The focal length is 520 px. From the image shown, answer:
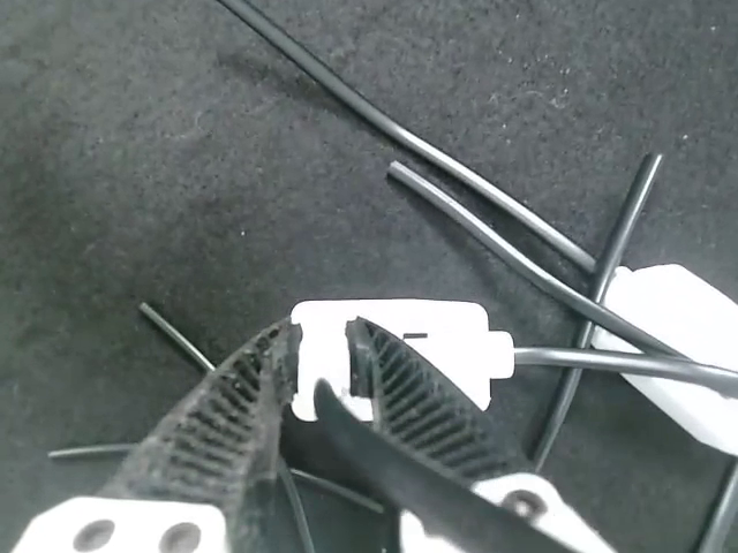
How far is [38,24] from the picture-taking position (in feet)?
0.478

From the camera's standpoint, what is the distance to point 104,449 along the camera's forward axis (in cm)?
14.2

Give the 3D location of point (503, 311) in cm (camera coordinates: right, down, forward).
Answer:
(4.0, 1.2, 14.9)

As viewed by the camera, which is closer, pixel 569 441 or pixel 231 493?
pixel 231 493

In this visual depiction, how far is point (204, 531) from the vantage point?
72mm

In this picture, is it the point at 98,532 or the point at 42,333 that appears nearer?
the point at 98,532

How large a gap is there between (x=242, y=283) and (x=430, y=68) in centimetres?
8.1

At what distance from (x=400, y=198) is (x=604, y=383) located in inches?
3.09

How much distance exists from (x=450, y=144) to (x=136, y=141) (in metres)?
0.088

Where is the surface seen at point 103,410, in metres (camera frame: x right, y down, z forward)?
(-0.070, 0.038, 0.143)

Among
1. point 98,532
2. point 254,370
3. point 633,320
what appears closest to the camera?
point 98,532

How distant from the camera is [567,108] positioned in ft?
0.500

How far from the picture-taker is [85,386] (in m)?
0.143

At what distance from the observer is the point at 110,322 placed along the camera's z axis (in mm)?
144

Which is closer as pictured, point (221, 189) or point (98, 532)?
point (98, 532)

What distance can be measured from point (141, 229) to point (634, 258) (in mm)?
140

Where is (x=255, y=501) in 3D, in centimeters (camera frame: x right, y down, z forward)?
(-1.7, 3.7, 8.4)

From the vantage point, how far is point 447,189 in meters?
0.150

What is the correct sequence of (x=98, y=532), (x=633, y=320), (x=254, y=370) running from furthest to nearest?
1. (x=633, y=320)
2. (x=254, y=370)
3. (x=98, y=532)

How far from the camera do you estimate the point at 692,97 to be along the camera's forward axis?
6.10 inches

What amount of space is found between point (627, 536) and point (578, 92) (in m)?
0.128

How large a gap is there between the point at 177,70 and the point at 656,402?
0.526 ft

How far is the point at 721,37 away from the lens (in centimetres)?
15.6
